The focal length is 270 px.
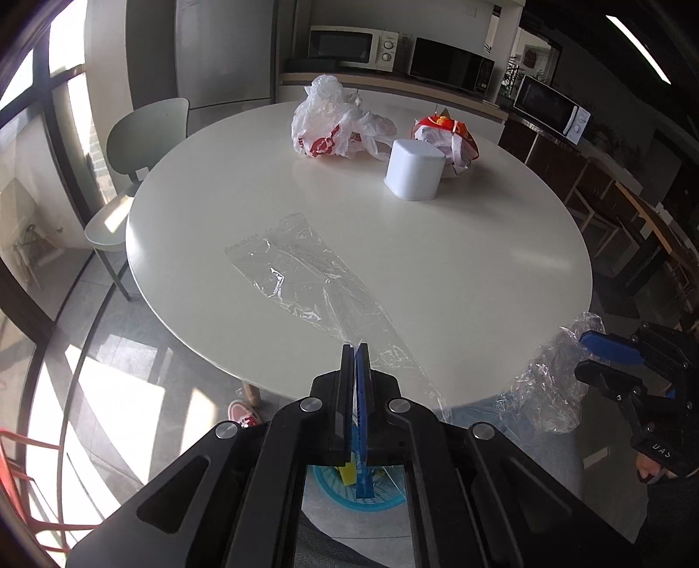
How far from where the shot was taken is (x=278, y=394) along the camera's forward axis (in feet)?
0.510

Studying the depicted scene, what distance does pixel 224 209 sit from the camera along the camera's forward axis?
0.263 meters

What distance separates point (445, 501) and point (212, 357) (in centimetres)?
16.8

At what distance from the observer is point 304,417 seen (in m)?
0.072

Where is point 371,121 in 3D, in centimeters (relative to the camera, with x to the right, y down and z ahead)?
(2.3, -22.4, 31.1)

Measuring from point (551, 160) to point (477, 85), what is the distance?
111.7 cm

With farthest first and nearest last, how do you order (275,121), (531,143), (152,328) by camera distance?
(531,143) → (152,328) → (275,121)

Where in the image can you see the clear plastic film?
[302,271]

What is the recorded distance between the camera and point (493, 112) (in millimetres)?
1007

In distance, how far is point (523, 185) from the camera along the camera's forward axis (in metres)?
0.407

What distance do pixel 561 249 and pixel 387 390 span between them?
1.184 feet

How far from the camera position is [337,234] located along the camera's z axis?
0.828ft

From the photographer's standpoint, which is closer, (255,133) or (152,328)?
(255,133)

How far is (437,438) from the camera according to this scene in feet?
0.207

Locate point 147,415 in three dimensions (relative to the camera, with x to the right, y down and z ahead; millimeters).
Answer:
(-753, 465, 680)

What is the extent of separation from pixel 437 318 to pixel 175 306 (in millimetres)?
211

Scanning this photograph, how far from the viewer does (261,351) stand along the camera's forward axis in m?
0.172

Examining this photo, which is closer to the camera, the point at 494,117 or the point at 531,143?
the point at 494,117
